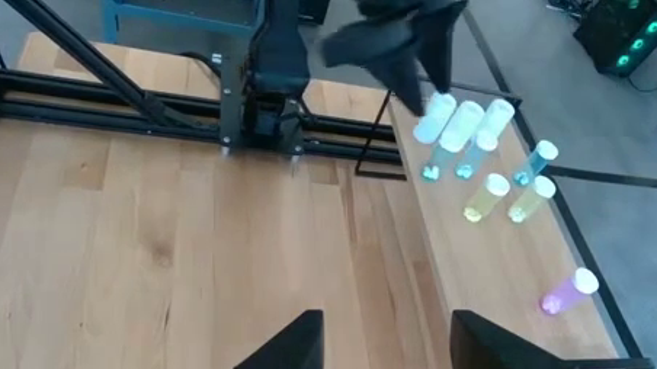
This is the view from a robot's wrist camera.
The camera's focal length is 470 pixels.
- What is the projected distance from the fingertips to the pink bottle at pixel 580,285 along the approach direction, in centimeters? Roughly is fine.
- 33 cm
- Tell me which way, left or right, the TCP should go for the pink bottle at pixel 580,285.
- right
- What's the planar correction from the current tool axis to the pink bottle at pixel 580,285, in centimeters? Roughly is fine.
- 24 cm to the right, 14 cm down
